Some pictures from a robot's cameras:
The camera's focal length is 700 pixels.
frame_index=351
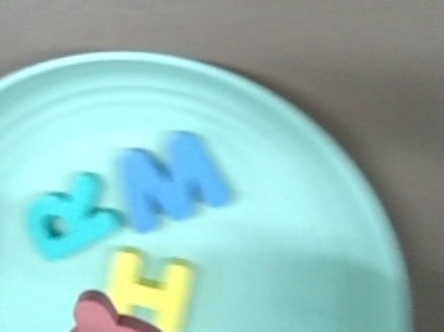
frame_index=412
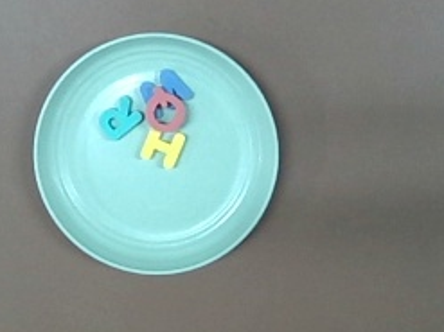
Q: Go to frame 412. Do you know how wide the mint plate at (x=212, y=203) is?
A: Approximately 20.1 centimetres
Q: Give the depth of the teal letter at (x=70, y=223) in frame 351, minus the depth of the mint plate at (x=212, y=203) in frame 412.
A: -31.8 centimetres
